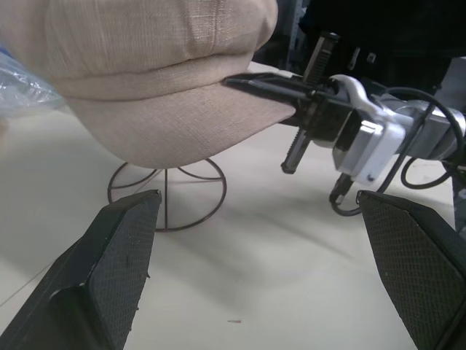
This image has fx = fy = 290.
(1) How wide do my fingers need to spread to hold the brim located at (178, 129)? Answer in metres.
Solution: About 0.048 m.
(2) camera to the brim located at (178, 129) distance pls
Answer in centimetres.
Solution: It's about 18.7 cm away.
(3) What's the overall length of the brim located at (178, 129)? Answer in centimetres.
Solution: Approximately 14.3 cm.
